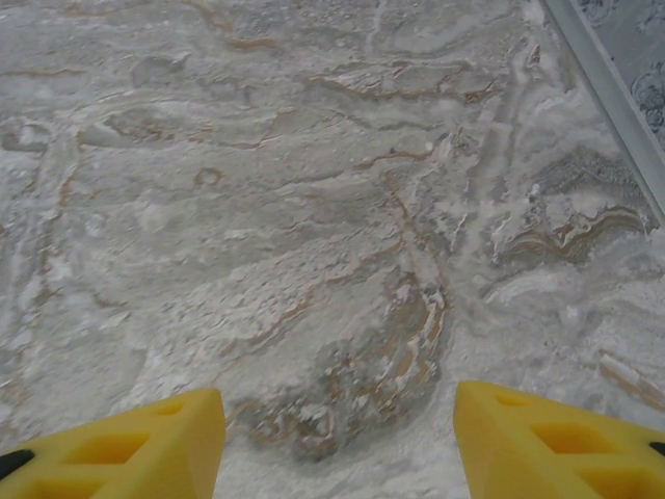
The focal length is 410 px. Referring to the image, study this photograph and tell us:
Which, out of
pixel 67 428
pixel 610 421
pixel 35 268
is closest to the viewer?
pixel 610 421

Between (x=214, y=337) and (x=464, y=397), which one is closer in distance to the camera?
(x=464, y=397)

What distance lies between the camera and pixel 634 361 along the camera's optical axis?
0.200 m

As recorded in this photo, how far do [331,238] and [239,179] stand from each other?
60 mm

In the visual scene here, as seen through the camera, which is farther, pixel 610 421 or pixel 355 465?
pixel 355 465

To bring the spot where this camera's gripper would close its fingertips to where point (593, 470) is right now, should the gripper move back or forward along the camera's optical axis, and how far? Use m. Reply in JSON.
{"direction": "back", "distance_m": 0.036}

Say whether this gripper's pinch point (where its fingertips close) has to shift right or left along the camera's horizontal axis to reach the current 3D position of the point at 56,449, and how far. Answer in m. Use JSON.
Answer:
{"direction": "left", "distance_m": 0.046}

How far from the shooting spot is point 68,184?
0.215 meters

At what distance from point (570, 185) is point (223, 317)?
0.202 meters

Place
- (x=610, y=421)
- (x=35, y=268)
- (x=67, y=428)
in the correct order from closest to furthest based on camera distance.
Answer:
(x=610, y=421), (x=67, y=428), (x=35, y=268)

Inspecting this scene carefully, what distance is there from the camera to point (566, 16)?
0.862 feet

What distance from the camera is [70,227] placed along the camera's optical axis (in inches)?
8.22

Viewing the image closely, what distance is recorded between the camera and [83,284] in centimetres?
20.1

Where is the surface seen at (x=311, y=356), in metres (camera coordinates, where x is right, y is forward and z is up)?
(-0.011, 0.195, -0.051)

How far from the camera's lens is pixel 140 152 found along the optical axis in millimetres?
223

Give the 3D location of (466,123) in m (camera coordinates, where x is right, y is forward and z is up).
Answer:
(0.077, 0.236, 0.074)

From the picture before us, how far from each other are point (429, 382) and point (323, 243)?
8.6 cm

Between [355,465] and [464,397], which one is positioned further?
[355,465]

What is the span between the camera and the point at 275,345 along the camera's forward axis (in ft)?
0.643

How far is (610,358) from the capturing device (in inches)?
7.89

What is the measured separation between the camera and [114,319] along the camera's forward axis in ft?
0.644

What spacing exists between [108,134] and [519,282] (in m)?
0.237

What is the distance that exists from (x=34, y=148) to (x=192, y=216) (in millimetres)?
98

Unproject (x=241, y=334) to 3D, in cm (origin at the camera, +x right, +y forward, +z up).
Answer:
(-4.5, 19.7, -4.1)

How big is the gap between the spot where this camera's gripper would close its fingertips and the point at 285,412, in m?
0.105

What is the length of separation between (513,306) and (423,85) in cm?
13.7

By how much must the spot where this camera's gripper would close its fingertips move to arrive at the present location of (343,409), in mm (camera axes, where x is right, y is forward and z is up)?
(3, 96, -39)
